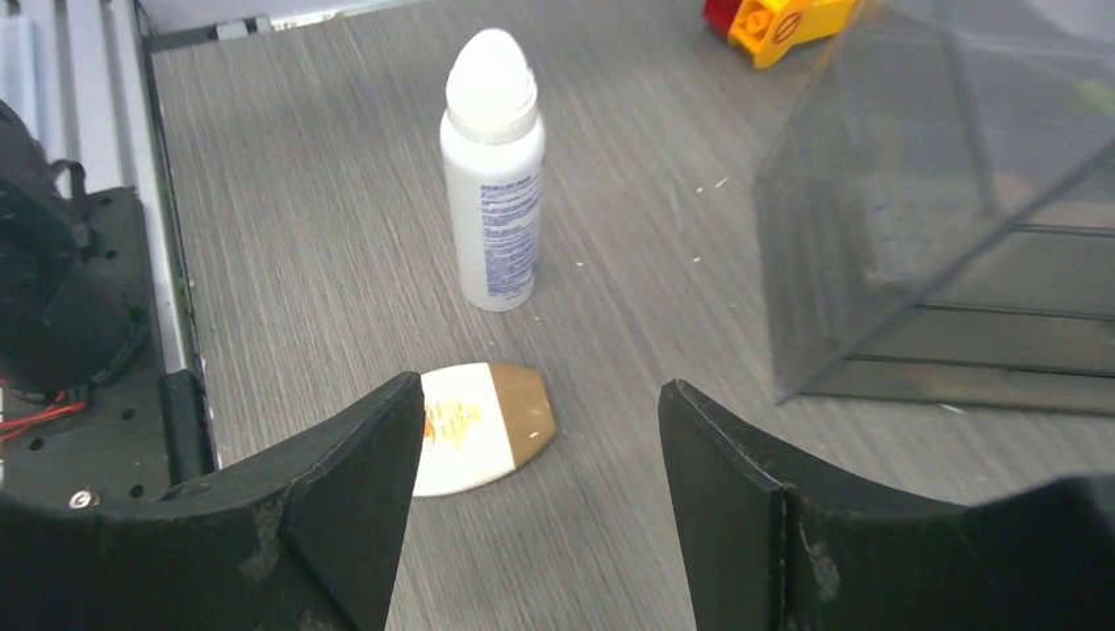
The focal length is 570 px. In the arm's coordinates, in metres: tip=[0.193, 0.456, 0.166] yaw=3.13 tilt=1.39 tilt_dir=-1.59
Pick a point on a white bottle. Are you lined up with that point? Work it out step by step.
White bottle: pixel (493, 134)
Spot straight below the gripper: (522, 510)
Offset right in the picture ≈ -0.017 m
Offset up in the picture ≈ 0.106 m
Picture right, in the arm's axes = (cos(yaw), sin(yaw)) = (cos(3.13), sin(3.13)) = (-1.000, 0.012)
Picture up, in the arm's axes = (-sin(yaw), cos(yaw)) = (-0.012, -1.000)
Move = offset right * picture right + offset up * picture up = -0.017 * (-1.000, 0.012) + 0.106 * (-0.012, -1.000) = (0.016, -0.106) m
New position = tip + move = (0.193, 0.456) + (0.016, -0.106) = (0.209, 0.350) m
Length of the move = sqrt(0.016^2 + (-0.106)^2) = 0.107 m
Lined up (within 0.02 m)? 0.107 >= 0.02, so no
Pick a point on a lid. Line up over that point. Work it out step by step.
Lid: pixel (489, 86)
Spot straight below the gripper: (522, 510)
Offset right in the picture ≈ -0.018 m
Offset up in the picture ≈ 0.114 m
Picture right, in the arm's axes = (cos(yaw), sin(yaw)) = (cos(3.13), sin(3.13)) = (-1.000, 0.012)
Picture up, in the arm's axes = (-sin(yaw), cos(yaw)) = (-0.012, -1.000)
Move = offset right * picture right + offset up * picture up = -0.018 * (-1.000, 0.012) + 0.114 * (-0.012, -1.000) = (0.017, -0.114) m
New position = tip + move = (0.193, 0.456) + (0.017, -0.114) = (0.210, 0.342) m
Length of the move = sqrt(0.017^2 + (-0.114)^2) = 0.115 m
Lined up before the move (within 0.02 m)? 0.115 >= 0.02, so no
